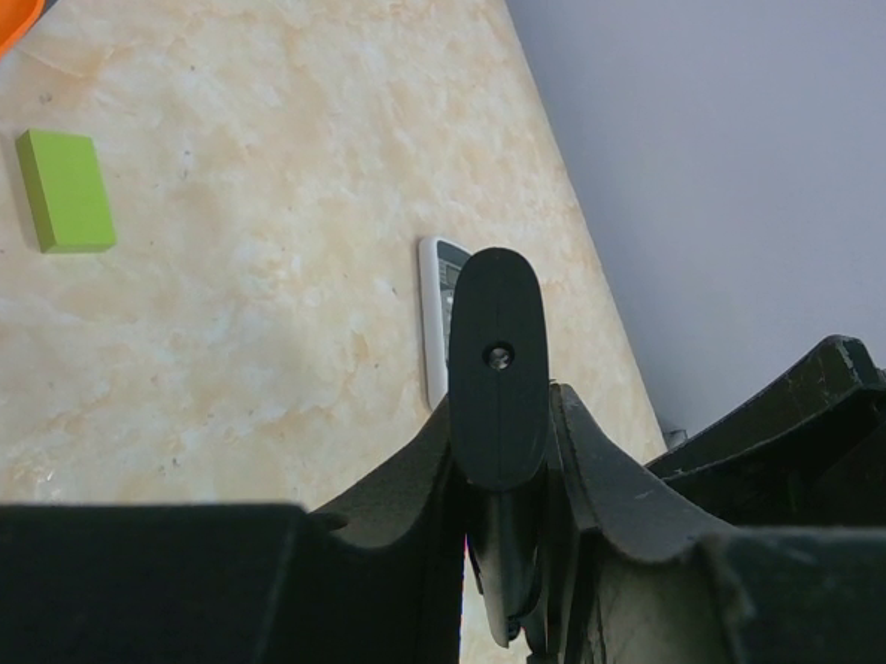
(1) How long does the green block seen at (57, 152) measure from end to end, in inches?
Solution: Probably 2.1 inches.
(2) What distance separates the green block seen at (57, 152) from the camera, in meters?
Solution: Around 0.272 meters.
